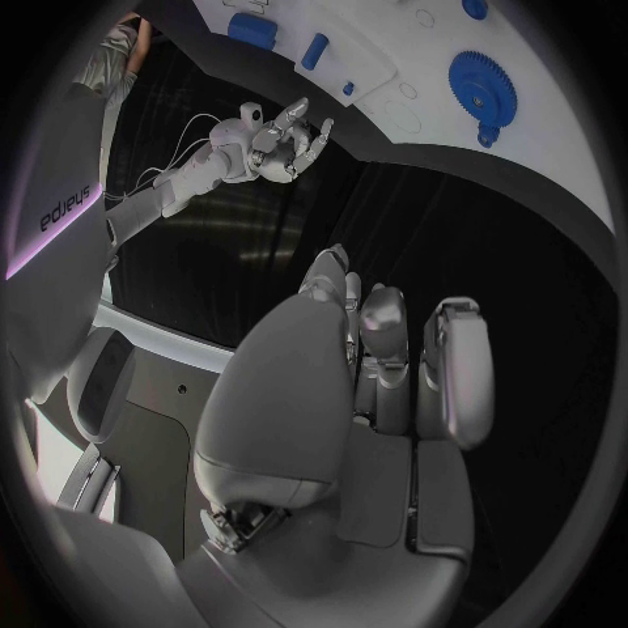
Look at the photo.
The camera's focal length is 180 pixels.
1. Which has the larger distance to the camera, the spot at pixel x=212, y=270 or the spot at pixel x=206, y=348?
spot at pixel x=206, y=348
2. Which has the larger distance to the camera, the spot at pixel x=173, y=224 or the spot at pixel x=166, y=335?
spot at pixel x=166, y=335
3. What's the depth to the spot at pixel x=158, y=285, in cm? Round it. Just the number.
96
